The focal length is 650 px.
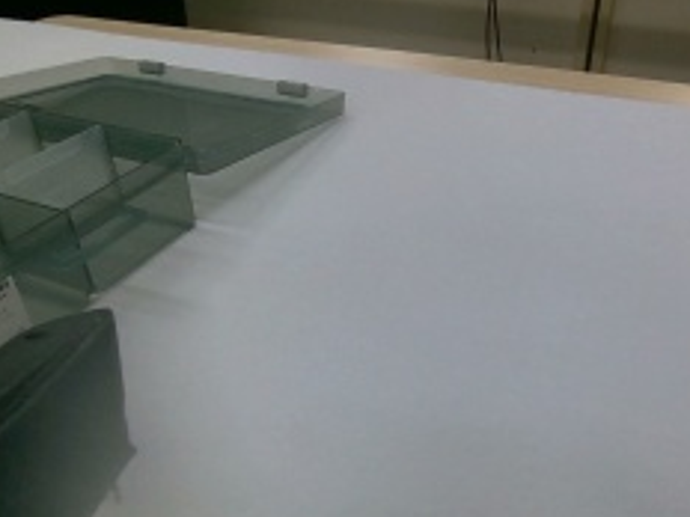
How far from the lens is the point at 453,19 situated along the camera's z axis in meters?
1.556

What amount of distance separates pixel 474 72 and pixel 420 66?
0.149 feet

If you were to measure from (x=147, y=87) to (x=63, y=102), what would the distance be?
5.5cm

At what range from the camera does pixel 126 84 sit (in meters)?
0.469

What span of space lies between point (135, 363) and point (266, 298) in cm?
5.4

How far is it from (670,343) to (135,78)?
0.401 metres

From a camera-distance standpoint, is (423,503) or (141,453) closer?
(423,503)

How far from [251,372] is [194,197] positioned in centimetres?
13.3

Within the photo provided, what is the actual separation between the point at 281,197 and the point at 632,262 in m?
0.163

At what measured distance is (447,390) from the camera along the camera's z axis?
20.6cm

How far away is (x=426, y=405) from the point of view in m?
0.202

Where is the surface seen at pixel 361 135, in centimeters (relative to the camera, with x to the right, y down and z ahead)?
(1.0, -7.0, 37.5)

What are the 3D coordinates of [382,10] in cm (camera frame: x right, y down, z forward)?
(9.5, -61.0, 161.9)

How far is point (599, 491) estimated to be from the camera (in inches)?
6.73

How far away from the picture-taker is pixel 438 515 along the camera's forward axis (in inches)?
6.67

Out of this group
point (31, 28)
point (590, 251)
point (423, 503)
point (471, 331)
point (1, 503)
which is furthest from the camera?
point (31, 28)

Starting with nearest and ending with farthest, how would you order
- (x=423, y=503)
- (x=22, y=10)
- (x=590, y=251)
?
(x=423, y=503) → (x=590, y=251) → (x=22, y=10)

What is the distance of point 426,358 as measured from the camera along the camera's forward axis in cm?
22.0

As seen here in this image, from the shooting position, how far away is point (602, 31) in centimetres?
144.0

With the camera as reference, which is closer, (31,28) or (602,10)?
(31,28)

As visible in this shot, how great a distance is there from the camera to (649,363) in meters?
0.209

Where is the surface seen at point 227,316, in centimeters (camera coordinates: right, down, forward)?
(-4.4, 2.2, 24.6)

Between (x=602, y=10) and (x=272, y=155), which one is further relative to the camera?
(x=602, y=10)
